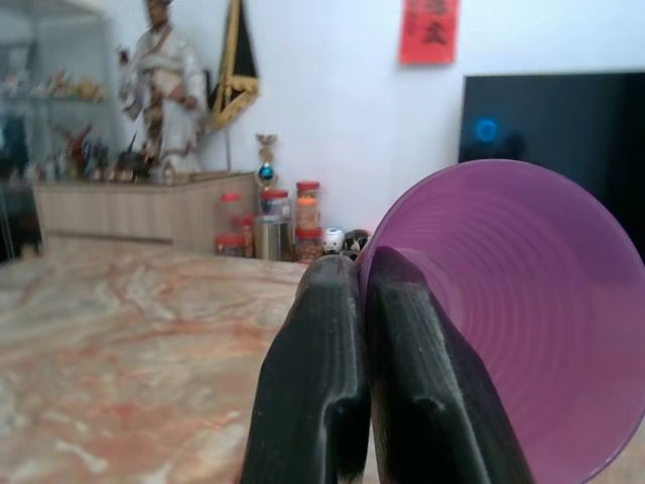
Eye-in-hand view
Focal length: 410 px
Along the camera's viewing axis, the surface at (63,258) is 105.2 cm out.
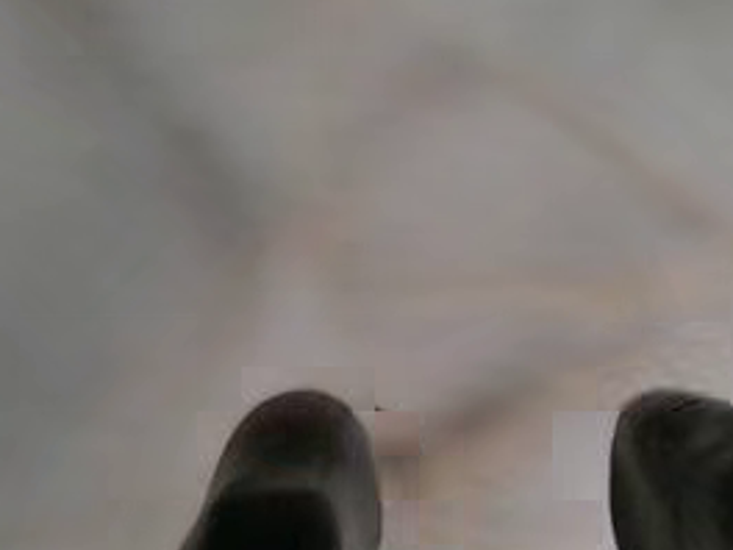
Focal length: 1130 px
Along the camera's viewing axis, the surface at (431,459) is 66.3 cm out.
